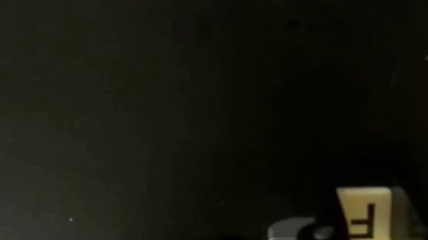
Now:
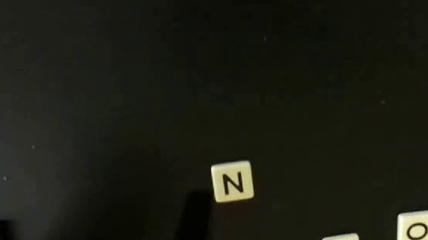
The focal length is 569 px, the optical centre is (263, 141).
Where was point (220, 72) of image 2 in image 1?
[353, 108]
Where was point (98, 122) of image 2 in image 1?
[167, 183]
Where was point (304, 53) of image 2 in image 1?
out of view
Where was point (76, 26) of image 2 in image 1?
[141, 37]
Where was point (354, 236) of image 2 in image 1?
out of view
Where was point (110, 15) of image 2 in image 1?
[193, 19]
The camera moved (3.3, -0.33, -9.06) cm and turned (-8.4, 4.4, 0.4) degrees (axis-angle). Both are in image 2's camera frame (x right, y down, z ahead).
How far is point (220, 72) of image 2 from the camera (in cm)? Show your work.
In image 1: (353, 108)
Lens distortion: small
With the camera's turn undone = (353, 108) rotated by (8.4, -4.4, -0.4) degrees = (309, 23)
Disparity in x = 309 - 220 = 89 px
Pixels from centre = 309 - 263 = 46 px
Depth = (focal length × move right - pixels from centre × move ahead) / disparity = (569 × 3.3 - 46 × (-9.06)) / 89 = (1877.7 - (-416.76)) / 89 = 2294.46 / 89 = 25.8 cm
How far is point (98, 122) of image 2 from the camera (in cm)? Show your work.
In image 1: (167, 183)
Lens distortion: small
With the camera's turn undone = (167, 183) rotated by (8.4, -4.4, -0.4) degrees = (121, 100)
Disparity in x = 121 - 98 = 23 px
Pixels from centre = 121 - 263 = -142 px
Depth = (focal length × move right - pixels from centre × move ahead) / disparity = (569 × 3.3 - (-142) × (-9.06)) / 23 = (1877.7 - 1286.52) / 23 = 591.18 / 23 = 25.7 cm
